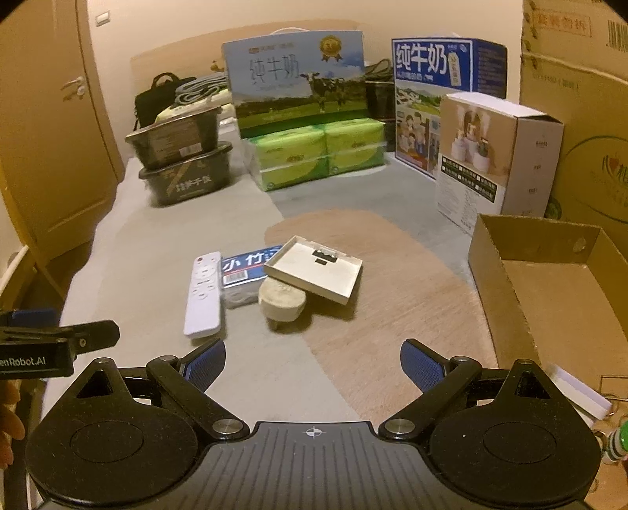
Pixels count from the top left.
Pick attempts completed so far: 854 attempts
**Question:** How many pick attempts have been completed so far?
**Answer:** 854 attempts

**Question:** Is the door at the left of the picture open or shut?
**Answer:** Shut

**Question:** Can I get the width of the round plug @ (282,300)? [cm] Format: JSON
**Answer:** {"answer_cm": 4.1}

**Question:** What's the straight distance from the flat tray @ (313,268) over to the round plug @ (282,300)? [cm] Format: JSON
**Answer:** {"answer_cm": 6.3}

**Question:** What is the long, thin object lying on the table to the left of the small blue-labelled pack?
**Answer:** A remote control

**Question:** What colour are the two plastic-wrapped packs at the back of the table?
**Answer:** Green

